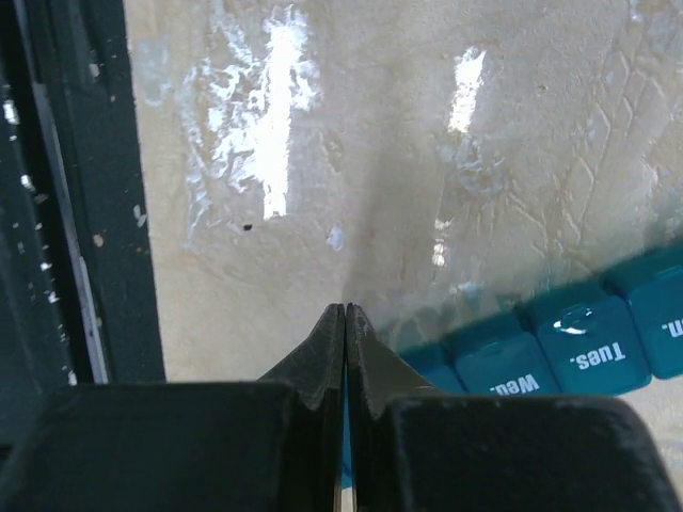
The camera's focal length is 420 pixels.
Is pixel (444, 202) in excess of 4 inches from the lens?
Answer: yes
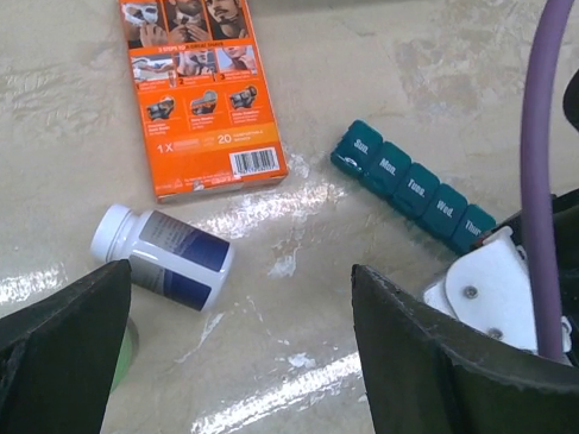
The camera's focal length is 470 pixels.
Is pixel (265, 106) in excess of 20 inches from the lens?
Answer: no
